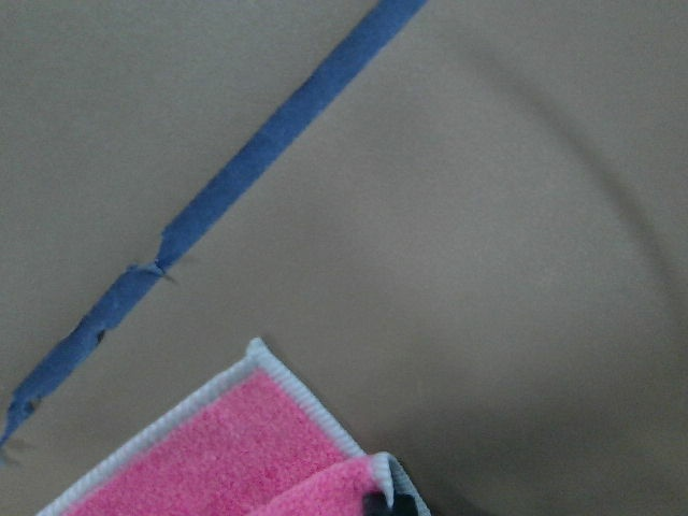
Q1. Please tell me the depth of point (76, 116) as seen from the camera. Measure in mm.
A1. 154 millimetres

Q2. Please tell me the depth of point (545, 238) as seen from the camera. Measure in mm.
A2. 159 millimetres

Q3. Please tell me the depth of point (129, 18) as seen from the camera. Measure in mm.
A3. 148 millimetres

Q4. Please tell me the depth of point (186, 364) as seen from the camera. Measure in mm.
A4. 169 millimetres

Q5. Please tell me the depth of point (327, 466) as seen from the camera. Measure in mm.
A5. 174 millimetres

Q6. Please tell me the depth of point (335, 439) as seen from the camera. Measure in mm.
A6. 173 millimetres

